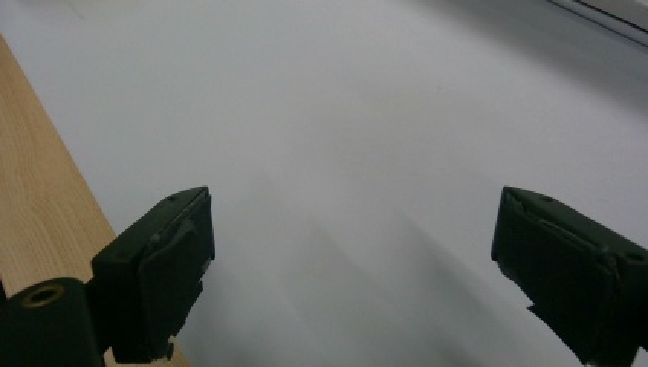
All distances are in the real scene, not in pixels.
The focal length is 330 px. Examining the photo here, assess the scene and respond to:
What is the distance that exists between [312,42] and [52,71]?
0.491ft

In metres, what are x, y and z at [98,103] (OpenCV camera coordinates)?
(-0.120, -0.042, 0.175)

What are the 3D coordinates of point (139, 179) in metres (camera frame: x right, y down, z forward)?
(-0.084, -0.002, 0.152)

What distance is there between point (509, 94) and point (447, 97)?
30 mm

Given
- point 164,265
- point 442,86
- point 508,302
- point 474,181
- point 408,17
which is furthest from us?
point 408,17

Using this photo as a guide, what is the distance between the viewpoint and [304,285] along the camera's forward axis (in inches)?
4.95

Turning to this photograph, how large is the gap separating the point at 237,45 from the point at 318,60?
49mm

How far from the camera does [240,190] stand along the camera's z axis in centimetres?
14.6

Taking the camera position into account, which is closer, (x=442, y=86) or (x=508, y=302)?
(x=508, y=302)

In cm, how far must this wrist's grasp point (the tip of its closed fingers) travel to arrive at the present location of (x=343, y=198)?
2.9

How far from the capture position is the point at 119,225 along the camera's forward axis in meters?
0.141

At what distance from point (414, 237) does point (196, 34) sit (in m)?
0.169

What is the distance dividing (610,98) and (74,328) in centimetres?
21.2

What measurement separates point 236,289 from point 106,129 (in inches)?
4.33

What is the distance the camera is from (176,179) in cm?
15.1

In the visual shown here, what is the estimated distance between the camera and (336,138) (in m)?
0.155

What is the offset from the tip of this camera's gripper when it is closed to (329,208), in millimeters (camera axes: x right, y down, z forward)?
(-6, 4, 27)

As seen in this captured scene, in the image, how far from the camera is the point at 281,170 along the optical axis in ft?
0.489

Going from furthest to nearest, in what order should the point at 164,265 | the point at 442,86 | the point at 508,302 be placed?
the point at 442,86 > the point at 508,302 > the point at 164,265

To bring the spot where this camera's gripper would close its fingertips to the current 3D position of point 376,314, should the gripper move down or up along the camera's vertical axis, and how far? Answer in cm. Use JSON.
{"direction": "down", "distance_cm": 4.1}

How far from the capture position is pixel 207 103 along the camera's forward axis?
0.170 metres

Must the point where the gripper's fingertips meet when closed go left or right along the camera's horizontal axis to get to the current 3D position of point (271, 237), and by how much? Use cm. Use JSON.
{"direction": "left", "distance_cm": 3.0}

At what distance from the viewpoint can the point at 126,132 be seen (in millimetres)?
165

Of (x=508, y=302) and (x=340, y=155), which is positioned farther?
(x=340, y=155)

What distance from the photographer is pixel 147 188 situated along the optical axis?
150 mm

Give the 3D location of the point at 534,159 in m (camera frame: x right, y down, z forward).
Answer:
(0.092, -0.010, 0.144)

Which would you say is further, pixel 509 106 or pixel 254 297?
pixel 509 106
